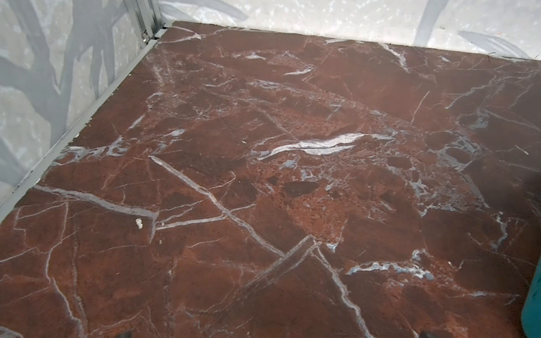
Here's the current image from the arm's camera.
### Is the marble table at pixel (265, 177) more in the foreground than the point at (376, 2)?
yes

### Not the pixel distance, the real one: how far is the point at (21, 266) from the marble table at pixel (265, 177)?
around 174 millimetres

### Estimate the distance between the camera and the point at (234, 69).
around 329 millimetres

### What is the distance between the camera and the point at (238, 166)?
around 237 millimetres

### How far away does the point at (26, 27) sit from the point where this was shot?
around 285 millimetres

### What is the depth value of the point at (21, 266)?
around 183 millimetres

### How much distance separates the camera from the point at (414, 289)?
around 172 millimetres

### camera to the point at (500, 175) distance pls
around 230 millimetres

